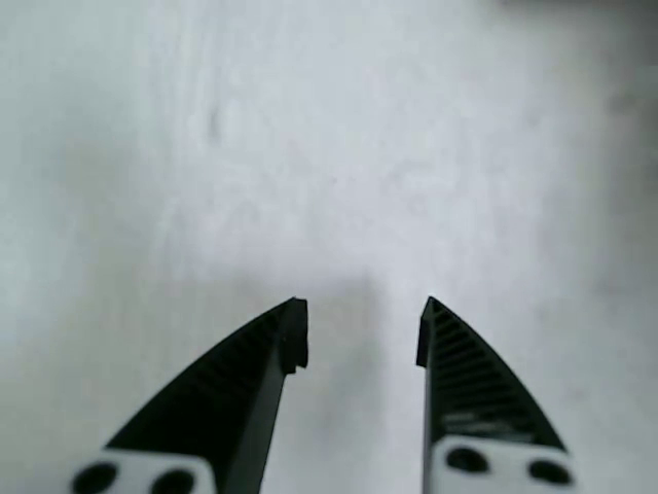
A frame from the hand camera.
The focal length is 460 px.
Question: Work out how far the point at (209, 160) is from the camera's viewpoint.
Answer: 16.7 cm

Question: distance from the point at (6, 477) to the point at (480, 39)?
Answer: 22.1 cm

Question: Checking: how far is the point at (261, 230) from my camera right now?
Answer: 15.9 cm

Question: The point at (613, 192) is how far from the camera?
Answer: 14.5 cm

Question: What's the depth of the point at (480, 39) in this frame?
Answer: 16.1 cm

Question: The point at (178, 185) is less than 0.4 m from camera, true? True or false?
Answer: true

